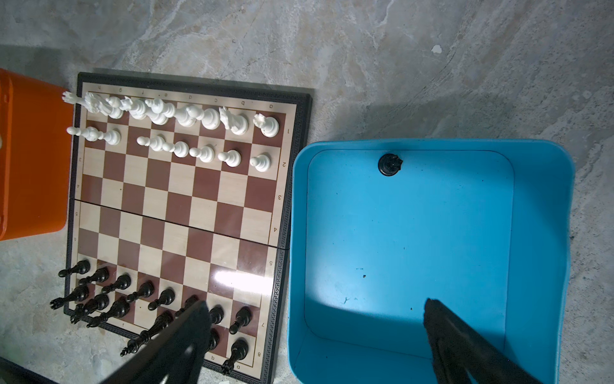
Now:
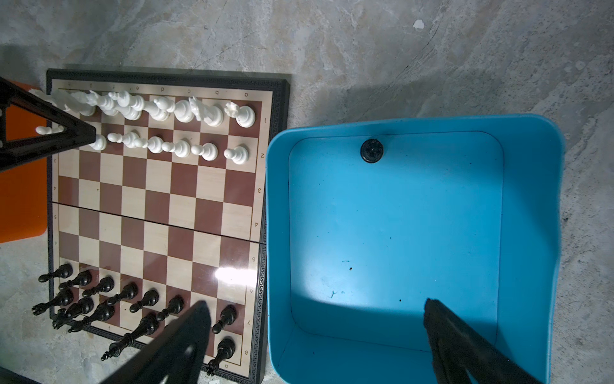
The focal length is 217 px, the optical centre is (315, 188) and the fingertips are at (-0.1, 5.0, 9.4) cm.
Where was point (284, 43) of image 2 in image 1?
[308, 59]
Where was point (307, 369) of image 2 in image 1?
[322, 372]
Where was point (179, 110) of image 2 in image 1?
[207, 118]
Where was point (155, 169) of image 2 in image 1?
[178, 172]
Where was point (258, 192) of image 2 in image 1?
[278, 199]
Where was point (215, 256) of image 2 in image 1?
[233, 258]
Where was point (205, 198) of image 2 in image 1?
[226, 202]
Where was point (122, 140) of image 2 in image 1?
[149, 143]
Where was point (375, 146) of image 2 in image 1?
[395, 161]
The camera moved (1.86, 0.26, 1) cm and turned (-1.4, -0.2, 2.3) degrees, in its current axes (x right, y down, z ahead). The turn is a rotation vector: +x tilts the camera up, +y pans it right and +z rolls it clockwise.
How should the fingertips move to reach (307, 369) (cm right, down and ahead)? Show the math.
Match in image 1: (322, 372)
Lens distortion: small
Without the rotation = (322, 372) rotated by (1.4, 0.2, -2.3) degrees = (330, 363)
Parallax in x = 330 − 307 = 23 px
Pixels from centre = 330 − 315 = 15 px
Depth = (focal length × move right − pixels from centre × move ahead) / parallax = (217 × 1.86 − 15 × 1) / 23 = (403.62 − 15) / 23 = 388.62 / 23 = 16.9 cm
Right of the camera ≈ -0.6 cm
Down from the camera ≈ 13.2 cm
Offset = (right, down, depth) − fingertips = (-0.6, 13.2, 16.9) − (-0.1, 5.0, 9.4) = (-0.5, 8.2, 7.5) cm
If I closed now, would that point be between the fingertips? no
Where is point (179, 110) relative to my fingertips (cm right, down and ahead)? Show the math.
Match in image 1: (207, 118)
Lens distortion: small
Without the rotation = (207, 118) rotated by (1.4, 0.2, -2.3) degrees = (204, 117)
Parallax in x = 204 − 179 = 25 px
Pixels from centre = 204 − 315 = -111 px
Depth = (focal length × move right − pixels from centre × move ahead) / parallax = (217 × 1.86 − (-111) × 1) / 25 = (403.62 − (-111)) / 25 = 514.62 / 25 = 20.6 cm
Right of the camera ≈ -13.0 cm
Down from the camera ≈ -7.0 cm
Offset = (right, down, depth) − fingertips = (-13.0, -7.0, 20.6) − (-0.1, 5.0, 9.4) = (-12.9, -12.0, 11.2) cm
If I closed now, would that point be between the fingertips? no
